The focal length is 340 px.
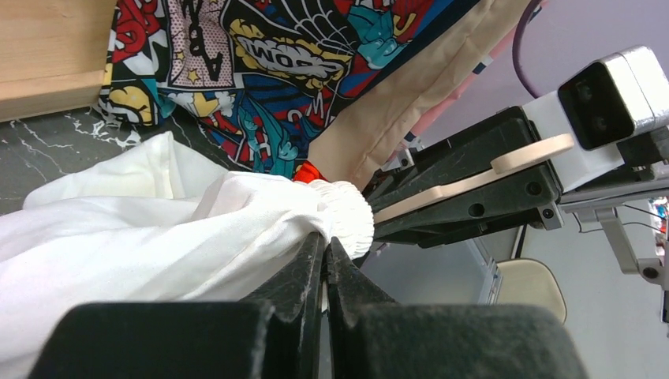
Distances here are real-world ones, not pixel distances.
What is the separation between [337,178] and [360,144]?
72mm

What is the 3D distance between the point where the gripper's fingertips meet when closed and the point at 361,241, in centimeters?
3.5

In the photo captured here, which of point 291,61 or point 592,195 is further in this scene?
point 592,195

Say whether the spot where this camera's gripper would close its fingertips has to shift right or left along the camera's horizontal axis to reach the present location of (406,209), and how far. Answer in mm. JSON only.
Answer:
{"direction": "right", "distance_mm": 48}

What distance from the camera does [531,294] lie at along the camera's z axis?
1230mm

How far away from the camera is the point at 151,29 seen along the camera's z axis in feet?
1.257

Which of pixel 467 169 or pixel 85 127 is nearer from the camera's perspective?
pixel 467 169

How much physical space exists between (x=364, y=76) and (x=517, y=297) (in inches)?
46.37

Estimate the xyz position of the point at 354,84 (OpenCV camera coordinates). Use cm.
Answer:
(3.2, -13.3, 41.6)

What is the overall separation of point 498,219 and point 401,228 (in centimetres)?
7.5

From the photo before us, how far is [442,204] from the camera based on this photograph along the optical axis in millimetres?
204

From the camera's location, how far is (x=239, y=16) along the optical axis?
1.292 ft

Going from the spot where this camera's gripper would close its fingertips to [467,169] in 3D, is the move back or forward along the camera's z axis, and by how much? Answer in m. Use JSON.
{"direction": "forward", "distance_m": 0.054}

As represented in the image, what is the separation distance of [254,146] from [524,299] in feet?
3.902

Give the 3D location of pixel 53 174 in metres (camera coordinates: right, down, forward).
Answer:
(-0.288, -0.020, 0.353)

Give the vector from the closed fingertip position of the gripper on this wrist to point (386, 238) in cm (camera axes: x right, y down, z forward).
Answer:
(4.2, 1.3, 7.9)

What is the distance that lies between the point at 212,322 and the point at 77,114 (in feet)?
1.476

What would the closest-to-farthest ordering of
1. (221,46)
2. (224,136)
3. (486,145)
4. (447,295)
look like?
1. (486,145)
2. (221,46)
3. (224,136)
4. (447,295)

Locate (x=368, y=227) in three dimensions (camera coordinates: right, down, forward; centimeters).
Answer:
(2.2, 1.9, 18.3)

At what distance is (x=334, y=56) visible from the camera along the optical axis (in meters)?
0.398

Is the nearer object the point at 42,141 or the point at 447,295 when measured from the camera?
the point at 42,141

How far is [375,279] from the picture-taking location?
650 mm

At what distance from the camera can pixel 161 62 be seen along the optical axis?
0.393 m

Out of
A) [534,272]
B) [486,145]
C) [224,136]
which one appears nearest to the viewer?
[486,145]

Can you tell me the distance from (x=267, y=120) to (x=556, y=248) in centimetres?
304.9

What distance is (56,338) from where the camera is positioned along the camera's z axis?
3.1 centimetres

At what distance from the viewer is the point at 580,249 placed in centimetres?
259.0
